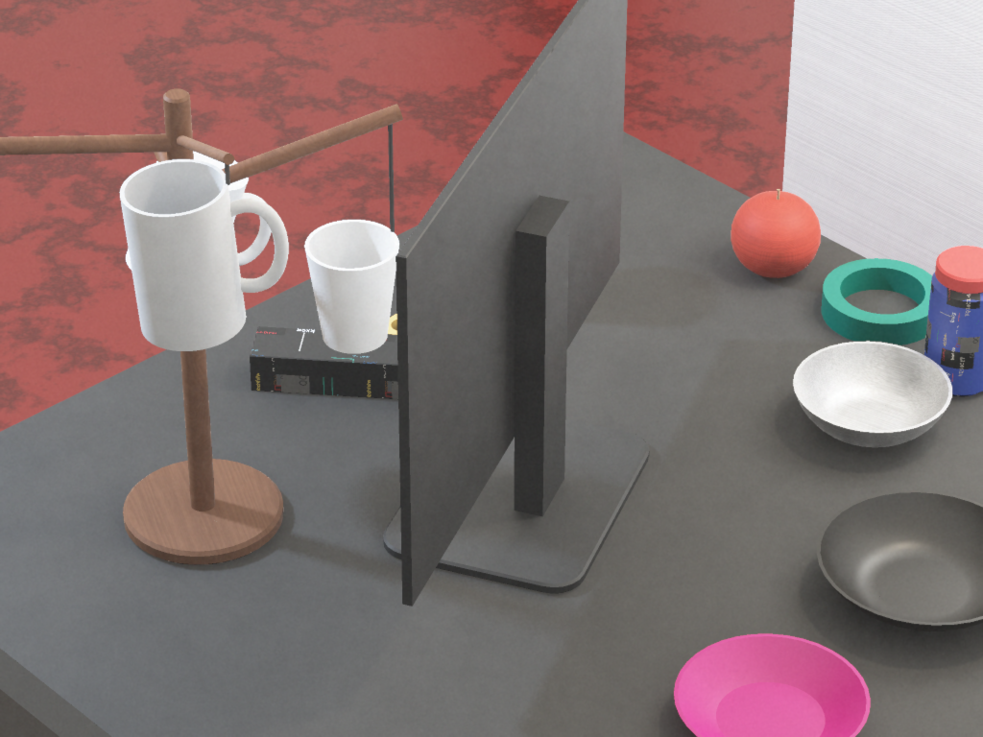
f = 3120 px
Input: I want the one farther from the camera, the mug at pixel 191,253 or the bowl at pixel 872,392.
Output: bowl
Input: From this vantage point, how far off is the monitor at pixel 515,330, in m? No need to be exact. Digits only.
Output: 2.5
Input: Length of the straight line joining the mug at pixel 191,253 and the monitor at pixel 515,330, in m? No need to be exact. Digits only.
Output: 0.4
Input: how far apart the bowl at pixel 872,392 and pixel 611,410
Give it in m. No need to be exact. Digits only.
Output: 0.2
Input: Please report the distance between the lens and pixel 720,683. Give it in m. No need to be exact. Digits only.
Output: 2.4
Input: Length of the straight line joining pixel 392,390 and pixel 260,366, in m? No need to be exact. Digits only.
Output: 0.1
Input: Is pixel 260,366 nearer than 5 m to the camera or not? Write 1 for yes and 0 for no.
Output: 1
